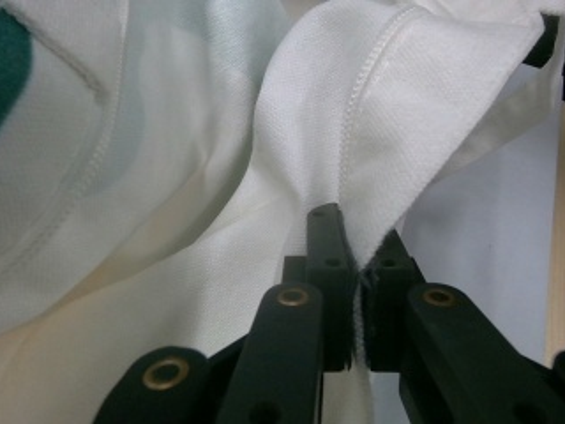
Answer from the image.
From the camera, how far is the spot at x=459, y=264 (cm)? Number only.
27.0
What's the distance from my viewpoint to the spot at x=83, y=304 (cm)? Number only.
19.8
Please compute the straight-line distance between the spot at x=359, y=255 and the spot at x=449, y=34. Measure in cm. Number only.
6.4
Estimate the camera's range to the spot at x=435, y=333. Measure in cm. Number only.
6.1
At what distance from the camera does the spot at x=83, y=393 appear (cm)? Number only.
18.8
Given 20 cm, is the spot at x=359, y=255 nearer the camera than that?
Yes.
